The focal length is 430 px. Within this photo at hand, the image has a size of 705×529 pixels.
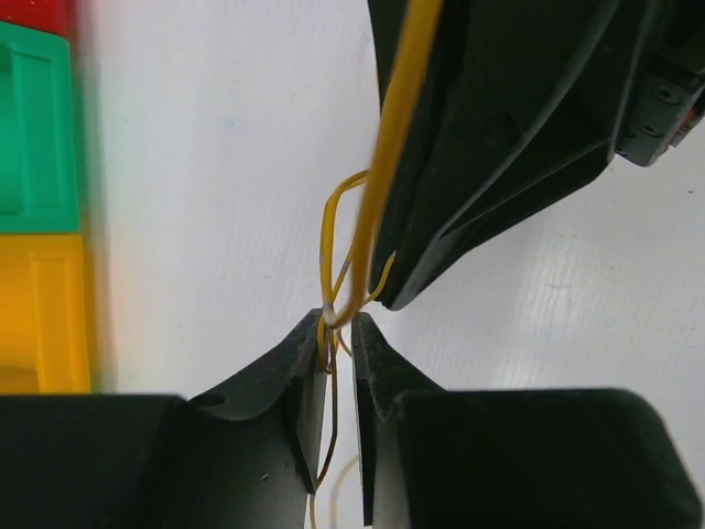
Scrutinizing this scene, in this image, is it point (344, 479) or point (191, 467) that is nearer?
point (191, 467)

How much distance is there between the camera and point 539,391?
0.034m

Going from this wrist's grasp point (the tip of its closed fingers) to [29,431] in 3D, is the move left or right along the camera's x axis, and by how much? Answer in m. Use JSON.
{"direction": "left", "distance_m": 0.019}

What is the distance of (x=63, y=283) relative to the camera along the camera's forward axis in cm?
27.8

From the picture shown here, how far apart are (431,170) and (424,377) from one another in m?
0.045

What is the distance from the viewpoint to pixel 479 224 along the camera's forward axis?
131 mm

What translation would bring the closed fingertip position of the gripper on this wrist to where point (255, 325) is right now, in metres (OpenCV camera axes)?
(-0.063, 0.021, 0.146)

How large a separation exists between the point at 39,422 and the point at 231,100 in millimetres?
280

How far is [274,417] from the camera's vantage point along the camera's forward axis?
64 mm

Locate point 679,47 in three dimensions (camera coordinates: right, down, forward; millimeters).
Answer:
(56, -39, 74)

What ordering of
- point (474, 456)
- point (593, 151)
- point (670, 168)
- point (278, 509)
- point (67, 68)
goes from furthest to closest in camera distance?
point (67, 68)
point (670, 168)
point (593, 151)
point (278, 509)
point (474, 456)

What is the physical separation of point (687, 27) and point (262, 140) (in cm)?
24.0

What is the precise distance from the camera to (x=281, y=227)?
284 mm

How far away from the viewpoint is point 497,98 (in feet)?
0.247

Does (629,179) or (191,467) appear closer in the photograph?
(191,467)

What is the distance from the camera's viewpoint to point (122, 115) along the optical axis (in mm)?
292

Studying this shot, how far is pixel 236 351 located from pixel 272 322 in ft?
0.114

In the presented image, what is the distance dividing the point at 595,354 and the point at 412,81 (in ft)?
0.784

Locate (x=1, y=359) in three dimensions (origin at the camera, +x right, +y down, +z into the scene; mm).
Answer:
(-274, 69, 330)

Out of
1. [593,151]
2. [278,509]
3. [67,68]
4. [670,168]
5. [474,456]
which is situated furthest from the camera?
[67,68]

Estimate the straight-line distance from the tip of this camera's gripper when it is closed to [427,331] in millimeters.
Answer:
140

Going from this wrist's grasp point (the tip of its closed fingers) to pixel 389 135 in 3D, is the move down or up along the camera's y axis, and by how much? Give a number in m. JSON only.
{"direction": "up", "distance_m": 0.047}

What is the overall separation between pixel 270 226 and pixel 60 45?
0.168 meters

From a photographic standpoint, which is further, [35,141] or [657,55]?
[35,141]

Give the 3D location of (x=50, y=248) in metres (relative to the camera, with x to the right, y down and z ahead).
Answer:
(-0.193, -0.014, 0.269)

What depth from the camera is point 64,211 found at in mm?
272

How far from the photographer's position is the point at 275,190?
0.281 m
